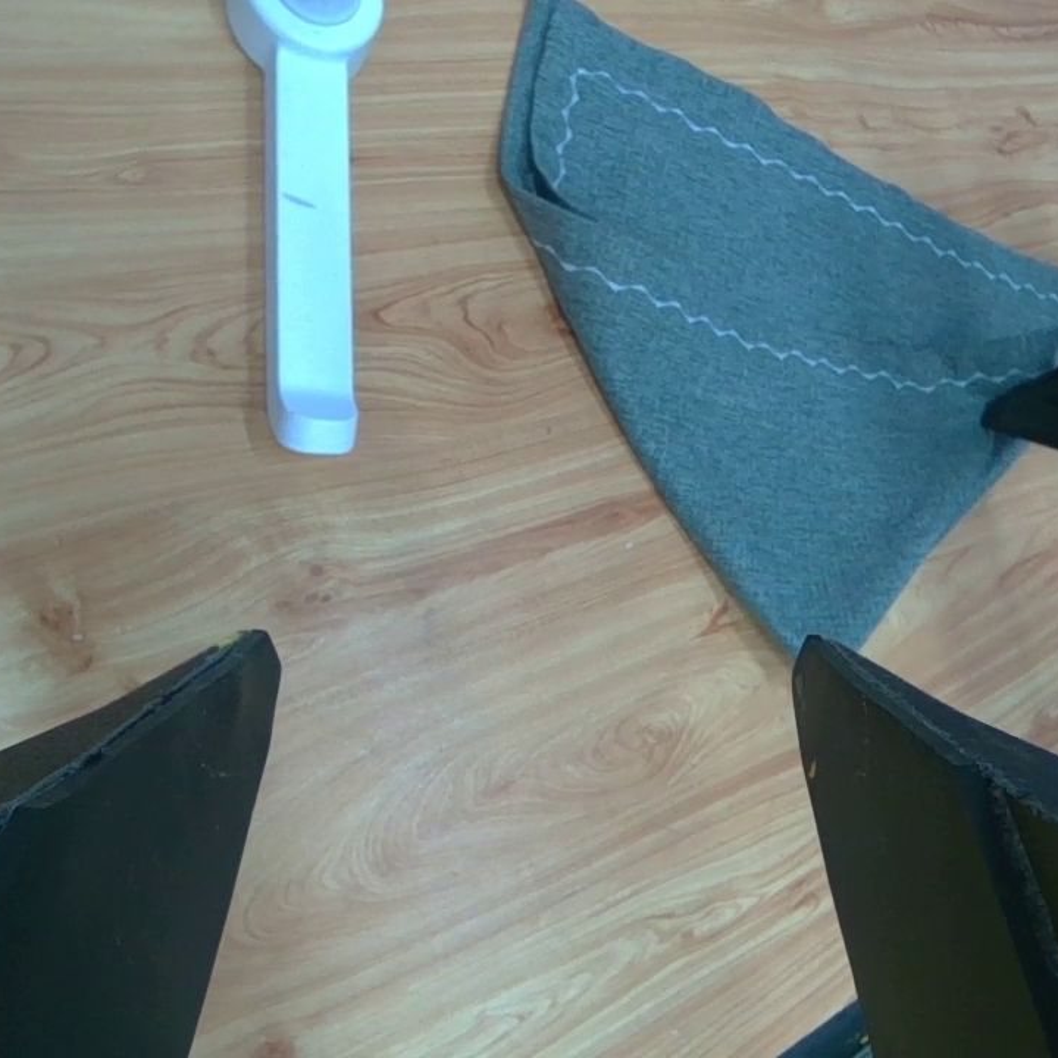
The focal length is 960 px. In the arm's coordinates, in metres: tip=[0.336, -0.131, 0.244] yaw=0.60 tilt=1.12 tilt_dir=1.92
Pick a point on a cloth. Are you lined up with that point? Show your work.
Cloth: pixel (808, 325)
Going straight down, the gripper lands at: (252, 691)
Gap right in the image ≈ 0.276 m
Gap up in the image ≈ 0.199 m
Image right, in the arm's axes = (cos(yaw), sin(yaw)) = (cos(0.60), sin(0.60)) = (0.825, 0.565)
Image up, in the arm's axes = (-sin(yaw), cos(yaw)) = (-0.565, 0.825)
Move = gap right * image right + gap up * image up = 0.276 * (0.825, 0.565) + 0.199 * (-0.565, 0.825) = (0.115, 0.320) m
Goal = tip + move = (0.336, -0.131) + (0.115, 0.320) = (0.451, 0.189) m
Distance to move = sqrt(0.115^2 + 0.320^2) = 0.340 m
Lined up (within 0.02 m)? 0.340 >= 0.02, so no
